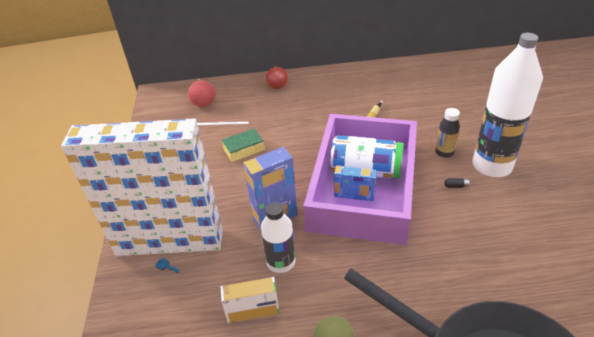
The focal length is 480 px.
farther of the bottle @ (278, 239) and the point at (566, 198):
The point at (566, 198)
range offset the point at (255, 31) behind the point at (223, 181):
257 mm
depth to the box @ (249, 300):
794 mm
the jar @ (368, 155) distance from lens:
1015 mm
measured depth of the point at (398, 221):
890 mm
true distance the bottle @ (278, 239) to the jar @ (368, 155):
297 mm
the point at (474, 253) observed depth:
906 mm
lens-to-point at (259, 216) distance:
946 mm
